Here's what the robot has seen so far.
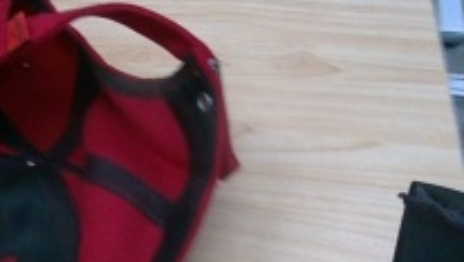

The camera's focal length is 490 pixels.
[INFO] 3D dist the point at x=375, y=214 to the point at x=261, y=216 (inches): 2
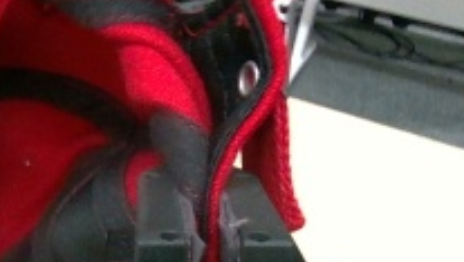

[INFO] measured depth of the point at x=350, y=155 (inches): 18
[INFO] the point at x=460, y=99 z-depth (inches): 71
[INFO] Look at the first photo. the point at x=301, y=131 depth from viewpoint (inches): 11
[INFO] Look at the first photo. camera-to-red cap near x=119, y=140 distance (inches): 9
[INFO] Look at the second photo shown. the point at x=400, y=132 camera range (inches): 20
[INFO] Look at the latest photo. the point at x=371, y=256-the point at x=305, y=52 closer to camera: point at x=371, y=256
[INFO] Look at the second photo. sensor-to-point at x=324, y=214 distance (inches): 16
